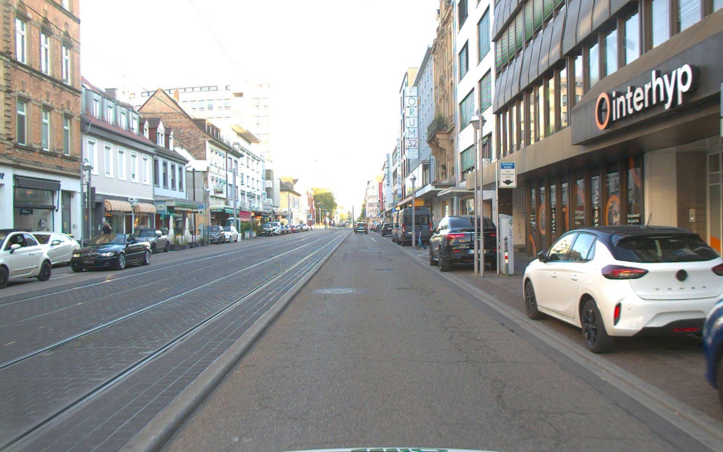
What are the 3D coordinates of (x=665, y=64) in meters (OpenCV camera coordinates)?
(5.00, -2.52, 10.19)

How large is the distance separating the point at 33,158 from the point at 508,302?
2727 cm

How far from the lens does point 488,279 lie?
639 inches

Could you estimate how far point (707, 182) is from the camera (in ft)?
47.6

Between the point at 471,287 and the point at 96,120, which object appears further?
the point at 96,120

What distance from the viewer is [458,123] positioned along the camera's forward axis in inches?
1626

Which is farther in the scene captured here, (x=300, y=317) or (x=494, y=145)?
(x=494, y=145)

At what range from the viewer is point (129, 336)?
319 inches

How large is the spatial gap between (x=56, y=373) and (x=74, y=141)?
32.3 metres

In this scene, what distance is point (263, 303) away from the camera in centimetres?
1132

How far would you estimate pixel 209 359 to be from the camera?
258 inches

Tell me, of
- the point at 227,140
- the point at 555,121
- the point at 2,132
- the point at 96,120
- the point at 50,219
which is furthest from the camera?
the point at 227,140

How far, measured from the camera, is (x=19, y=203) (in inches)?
1288

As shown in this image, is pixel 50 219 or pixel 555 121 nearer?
pixel 555 121

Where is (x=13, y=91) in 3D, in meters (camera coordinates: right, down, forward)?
(-16.73, -5.89, 28.74)

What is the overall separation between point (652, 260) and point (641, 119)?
16.3 ft

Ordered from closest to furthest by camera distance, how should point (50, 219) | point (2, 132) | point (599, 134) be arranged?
point (599, 134), point (2, 132), point (50, 219)

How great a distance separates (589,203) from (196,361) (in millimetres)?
14840

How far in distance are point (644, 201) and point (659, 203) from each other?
1.07 feet

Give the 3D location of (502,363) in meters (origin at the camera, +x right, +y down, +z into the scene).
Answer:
(1.51, 1.51, 6.83)

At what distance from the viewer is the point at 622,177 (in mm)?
15942

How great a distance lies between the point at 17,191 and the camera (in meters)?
30.2

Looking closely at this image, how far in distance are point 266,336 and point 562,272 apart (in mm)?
4144
